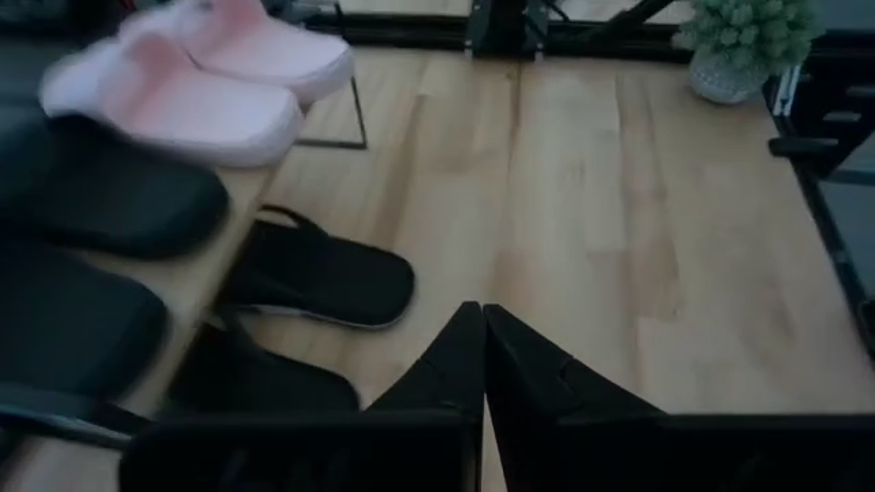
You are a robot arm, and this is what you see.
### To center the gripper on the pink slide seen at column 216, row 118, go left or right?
left

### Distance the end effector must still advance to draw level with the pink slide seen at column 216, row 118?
roughly 11 in

